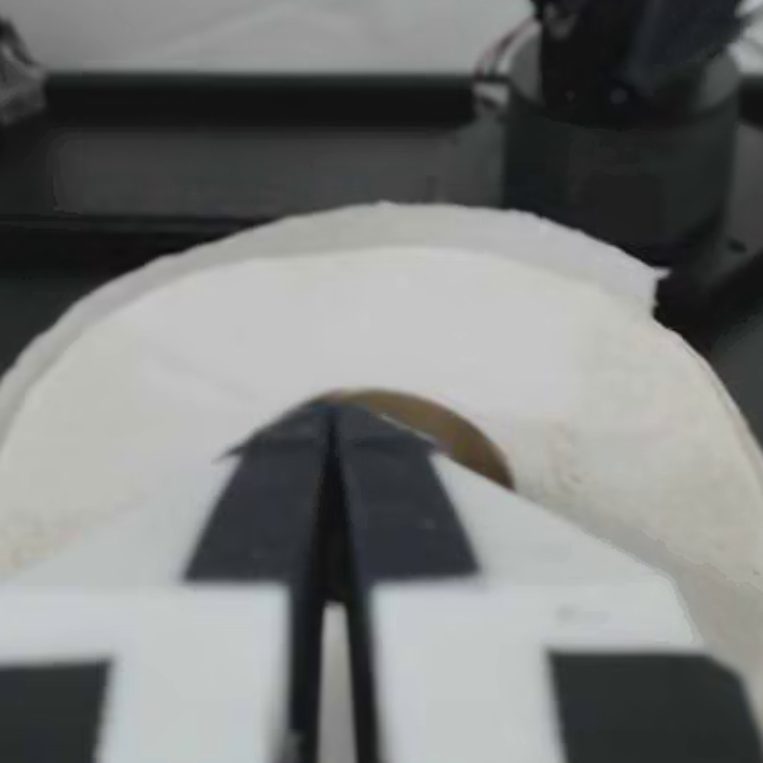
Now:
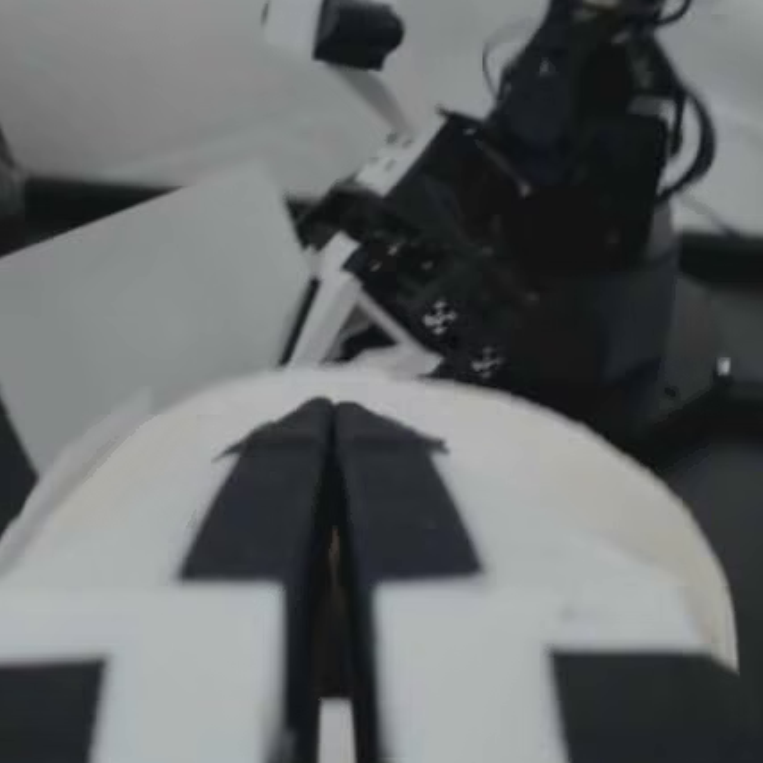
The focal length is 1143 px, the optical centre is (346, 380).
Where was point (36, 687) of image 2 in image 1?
on the gripper
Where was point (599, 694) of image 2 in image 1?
on the gripper
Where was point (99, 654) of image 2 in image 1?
on the gripper
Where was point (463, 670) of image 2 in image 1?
on the gripper
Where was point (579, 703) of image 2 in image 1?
on the gripper
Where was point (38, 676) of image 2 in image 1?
on the gripper
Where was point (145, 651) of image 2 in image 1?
on the gripper
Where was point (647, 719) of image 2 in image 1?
on the gripper
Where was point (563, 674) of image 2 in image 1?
on the gripper
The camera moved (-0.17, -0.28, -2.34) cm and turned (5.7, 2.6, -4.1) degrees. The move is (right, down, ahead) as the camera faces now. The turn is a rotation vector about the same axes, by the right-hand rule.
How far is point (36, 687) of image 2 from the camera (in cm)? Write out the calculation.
Same point in image 1: it moves with the camera, so can't triangulate
Depth by eye ≈ 6.1 cm
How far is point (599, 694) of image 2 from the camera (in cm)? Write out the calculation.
Same point in image 1: it moves with the camera, so can't triangulate
Depth by eye ≈ 6.1 cm
